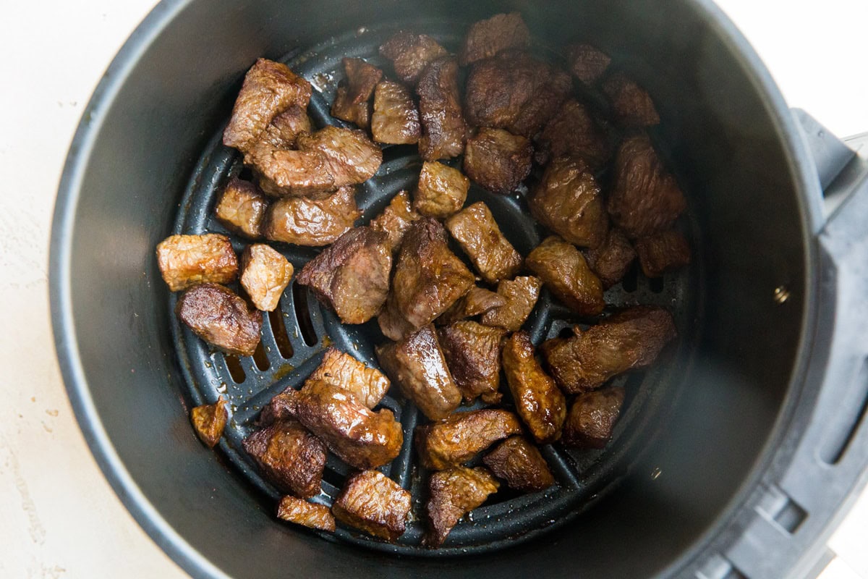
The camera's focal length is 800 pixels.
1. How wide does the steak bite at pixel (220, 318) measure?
2.1 cm.
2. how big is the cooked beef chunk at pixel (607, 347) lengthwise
5.1 cm.
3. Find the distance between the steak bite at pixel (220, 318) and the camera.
30.5 cm.
